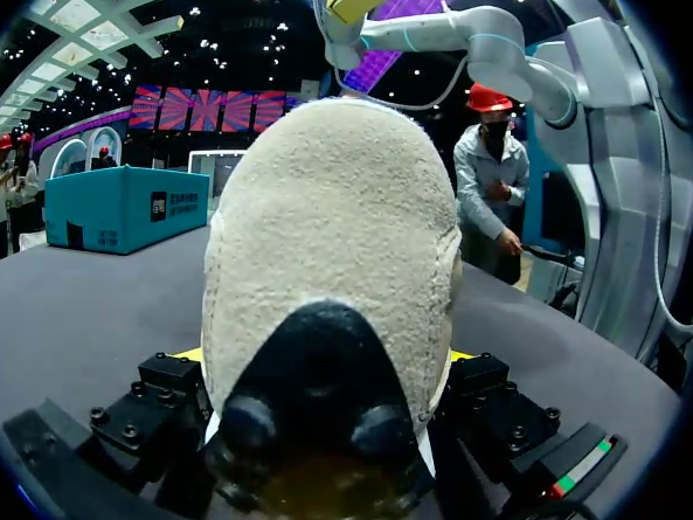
1. What's the camera's distance to the spot at (x=132, y=216)?
1 foot
2. If I'm looking through this camera, how far away is the spot at (x=161, y=146)?
A) 24 feet B) 3 feet C) 6 feet D) 12 feet
D
3. Quick one: depth of the spot at (x=187, y=131)?
A) 45 feet B) 86 feet C) 24 feet D) 13 feet
D
4. The spot at (x=312, y=74) — depth?
A) 14 feet B) 7 feet
A
5. I want to know how far the spot at (x=199, y=80) is from the camera.
A) 11 feet B) 6 feet
A
6. Is distance camera to the spot at (x=309, y=448) smaller than 0.079 feet?
A) No B) Yes
A
7. What's the as-the-crow-flies distance from the spot at (x=285, y=141) to the spot at (x=187, y=131)?
A) 4 feet B) 19 feet C) 9 feet
B
